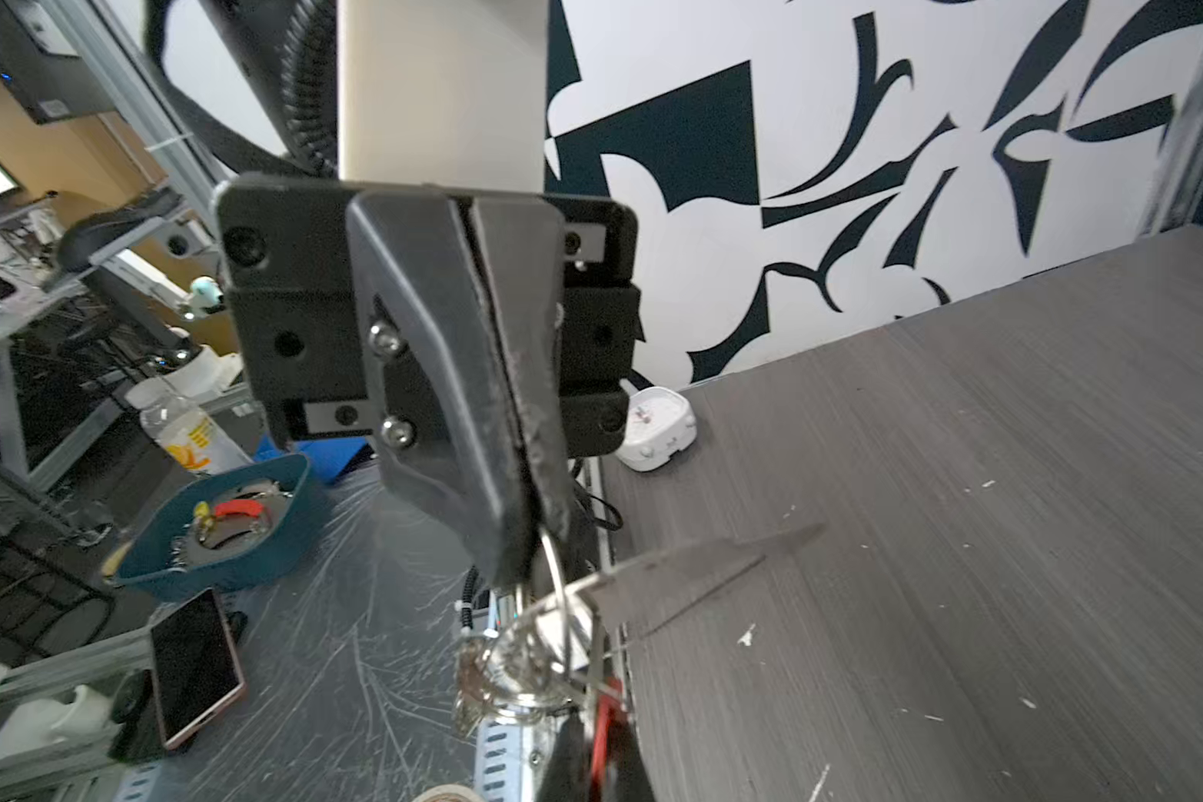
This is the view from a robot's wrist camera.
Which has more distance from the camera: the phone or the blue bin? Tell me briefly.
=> I'd go with the blue bin.
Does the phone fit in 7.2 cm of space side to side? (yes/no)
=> No.
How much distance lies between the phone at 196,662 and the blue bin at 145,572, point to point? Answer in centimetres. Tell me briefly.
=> Looks like 19.6 cm.
